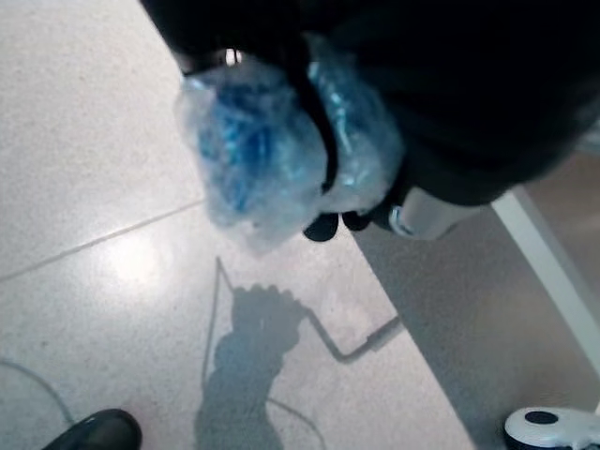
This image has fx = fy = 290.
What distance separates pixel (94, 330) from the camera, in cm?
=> 31.6
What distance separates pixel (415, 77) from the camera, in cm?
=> 6.1
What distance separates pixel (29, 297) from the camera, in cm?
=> 30.6
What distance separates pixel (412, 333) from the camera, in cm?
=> 45.0
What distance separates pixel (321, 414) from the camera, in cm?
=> 37.1
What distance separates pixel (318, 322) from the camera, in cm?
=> 40.3
